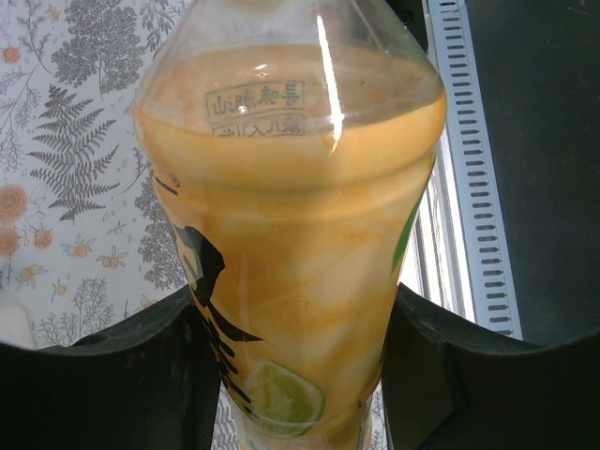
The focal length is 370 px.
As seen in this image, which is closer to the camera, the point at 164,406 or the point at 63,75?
the point at 164,406

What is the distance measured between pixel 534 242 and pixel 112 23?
1.676 ft

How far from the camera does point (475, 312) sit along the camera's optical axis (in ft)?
1.129

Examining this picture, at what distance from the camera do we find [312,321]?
0.080 metres

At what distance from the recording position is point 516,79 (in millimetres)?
384

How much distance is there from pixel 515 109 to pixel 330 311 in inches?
15.59

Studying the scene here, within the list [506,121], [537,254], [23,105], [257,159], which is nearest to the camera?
[257,159]

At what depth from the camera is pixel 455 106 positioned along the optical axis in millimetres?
382

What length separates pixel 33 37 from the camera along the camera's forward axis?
418 millimetres

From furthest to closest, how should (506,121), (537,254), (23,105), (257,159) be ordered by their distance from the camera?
1. (23,105)
2. (506,121)
3. (537,254)
4. (257,159)

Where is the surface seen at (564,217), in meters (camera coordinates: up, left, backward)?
(0.009, -0.263, -0.356)

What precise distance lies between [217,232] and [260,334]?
0.027 m

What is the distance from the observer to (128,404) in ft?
0.209

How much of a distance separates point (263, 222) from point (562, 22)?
0.488 metres

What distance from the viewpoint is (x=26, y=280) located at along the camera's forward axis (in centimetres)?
36.7

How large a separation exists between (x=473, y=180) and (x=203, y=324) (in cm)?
34.2

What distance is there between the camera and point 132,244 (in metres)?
0.370

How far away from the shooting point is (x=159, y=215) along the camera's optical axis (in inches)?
14.72

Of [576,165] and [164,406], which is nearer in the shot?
[164,406]

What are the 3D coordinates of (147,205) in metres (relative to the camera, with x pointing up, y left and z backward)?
(0.021, 0.153, -0.376)

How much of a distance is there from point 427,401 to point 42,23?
54.2 cm

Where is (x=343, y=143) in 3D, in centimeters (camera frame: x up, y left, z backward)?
(1.4, -0.8, -6.4)

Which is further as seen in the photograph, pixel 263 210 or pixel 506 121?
pixel 506 121
